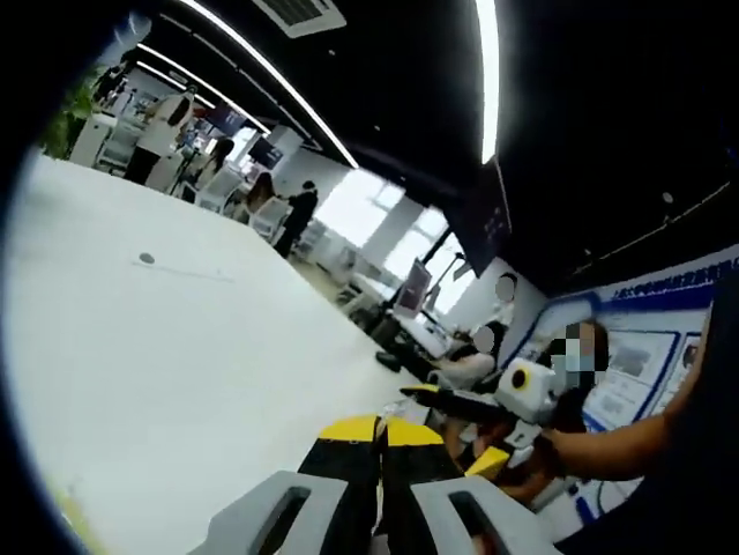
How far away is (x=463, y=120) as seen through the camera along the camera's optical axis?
2.08 m

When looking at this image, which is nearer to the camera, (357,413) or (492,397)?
(492,397)

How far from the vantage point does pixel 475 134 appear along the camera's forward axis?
219.4 cm

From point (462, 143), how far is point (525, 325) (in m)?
2.93

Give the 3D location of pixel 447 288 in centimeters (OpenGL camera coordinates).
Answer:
(112.1, 19.7, -408.6)

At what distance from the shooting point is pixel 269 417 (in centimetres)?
27.9

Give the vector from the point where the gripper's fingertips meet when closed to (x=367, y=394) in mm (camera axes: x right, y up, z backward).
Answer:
(-29, -161, -393)

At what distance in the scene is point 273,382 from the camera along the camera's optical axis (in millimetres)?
349

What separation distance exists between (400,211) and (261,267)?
422.3 cm

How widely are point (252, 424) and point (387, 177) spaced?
5232mm

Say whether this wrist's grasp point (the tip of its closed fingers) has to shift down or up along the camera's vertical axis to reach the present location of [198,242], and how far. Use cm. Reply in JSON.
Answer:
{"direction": "up", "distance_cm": 21.6}

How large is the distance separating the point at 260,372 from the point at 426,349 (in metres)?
0.64

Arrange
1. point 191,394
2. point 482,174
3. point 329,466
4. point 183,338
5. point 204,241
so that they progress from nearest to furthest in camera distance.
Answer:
1. point 329,466
2. point 191,394
3. point 183,338
4. point 204,241
5. point 482,174

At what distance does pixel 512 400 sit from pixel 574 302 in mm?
3196

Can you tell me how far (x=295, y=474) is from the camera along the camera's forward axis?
5.5 centimetres

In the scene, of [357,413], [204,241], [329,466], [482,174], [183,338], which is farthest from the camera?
[482,174]

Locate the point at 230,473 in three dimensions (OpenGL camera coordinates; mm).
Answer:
(-155, -177, -166)

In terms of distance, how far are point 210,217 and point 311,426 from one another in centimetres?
91.7

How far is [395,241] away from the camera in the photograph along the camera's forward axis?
4.50 m

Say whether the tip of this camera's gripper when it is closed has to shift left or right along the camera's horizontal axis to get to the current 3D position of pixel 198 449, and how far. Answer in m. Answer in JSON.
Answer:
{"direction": "left", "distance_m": 0.186}

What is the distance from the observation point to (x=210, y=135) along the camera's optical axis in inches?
76.60

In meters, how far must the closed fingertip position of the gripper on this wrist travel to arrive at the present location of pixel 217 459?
0.21

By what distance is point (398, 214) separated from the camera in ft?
14.97

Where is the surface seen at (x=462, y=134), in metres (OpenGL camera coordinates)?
(0.967, 1.984, -2.333)

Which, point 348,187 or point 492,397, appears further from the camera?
point 348,187

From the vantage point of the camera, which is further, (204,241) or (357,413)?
(204,241)

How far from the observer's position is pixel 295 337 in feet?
1.74
